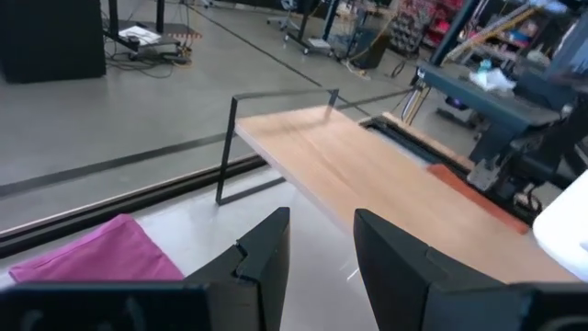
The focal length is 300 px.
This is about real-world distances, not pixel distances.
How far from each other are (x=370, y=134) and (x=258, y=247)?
0.407m

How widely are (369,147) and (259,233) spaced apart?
0.362 meters

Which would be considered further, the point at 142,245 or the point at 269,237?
the point at 142,245

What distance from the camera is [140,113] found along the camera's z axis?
2.010m

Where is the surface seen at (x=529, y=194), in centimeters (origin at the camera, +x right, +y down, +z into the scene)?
(55.4, 6.2, 70.0)

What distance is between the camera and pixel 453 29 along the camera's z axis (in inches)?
42.97

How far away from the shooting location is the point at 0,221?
1.207 meters

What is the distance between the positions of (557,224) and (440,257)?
0.797 ft

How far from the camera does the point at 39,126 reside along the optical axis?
1.691m

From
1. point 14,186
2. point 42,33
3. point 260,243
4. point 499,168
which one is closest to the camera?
point 260,243

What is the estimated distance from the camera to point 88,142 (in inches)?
66.15

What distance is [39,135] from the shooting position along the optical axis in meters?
1.639

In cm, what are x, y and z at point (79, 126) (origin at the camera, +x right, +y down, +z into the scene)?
(-130.5, -25.2, 177.0)

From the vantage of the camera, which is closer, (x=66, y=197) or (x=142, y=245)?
(x=142, y=245)

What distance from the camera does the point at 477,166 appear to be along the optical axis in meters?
0.784

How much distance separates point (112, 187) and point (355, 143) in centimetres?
144.6

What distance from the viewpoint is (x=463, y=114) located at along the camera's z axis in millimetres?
3377

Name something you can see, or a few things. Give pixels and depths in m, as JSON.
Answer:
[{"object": "pink cloth", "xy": [92, 257], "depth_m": 0.323}]
